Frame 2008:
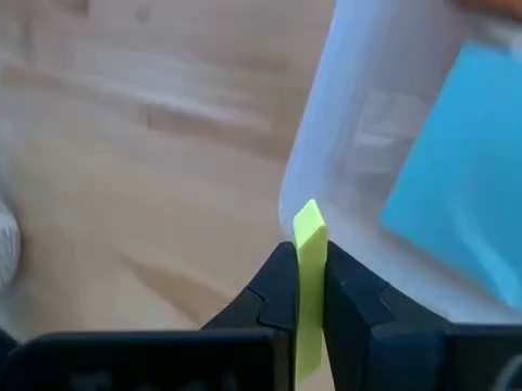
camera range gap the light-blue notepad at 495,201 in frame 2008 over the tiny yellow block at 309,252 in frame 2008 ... 3 centimeters
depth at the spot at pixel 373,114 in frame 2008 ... 15 centimeters
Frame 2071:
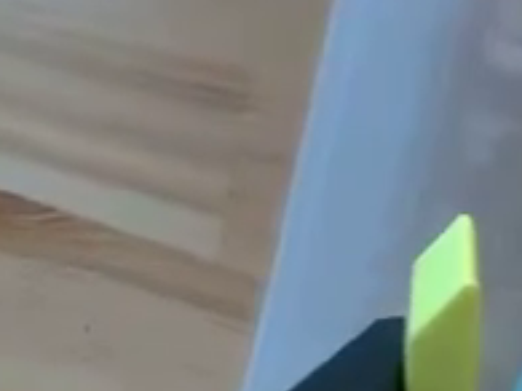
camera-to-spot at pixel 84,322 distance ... 20 centimeters
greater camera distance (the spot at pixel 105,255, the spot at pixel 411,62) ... the spot at pixel 105,255
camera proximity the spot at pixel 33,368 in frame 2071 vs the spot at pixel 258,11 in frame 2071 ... the spot at pixel 258,11 in frame 2071
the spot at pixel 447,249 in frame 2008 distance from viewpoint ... 13 centimeters
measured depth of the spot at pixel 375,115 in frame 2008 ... 15 centimeters
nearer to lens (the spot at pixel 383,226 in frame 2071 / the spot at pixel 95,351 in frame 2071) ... the spot at pixel 383,226 in frame 2071
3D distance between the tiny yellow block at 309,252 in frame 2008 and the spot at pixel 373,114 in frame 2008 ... 9 centimeters
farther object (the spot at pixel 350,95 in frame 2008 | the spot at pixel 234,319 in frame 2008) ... the spot at pixel 350,95 in frame 2008
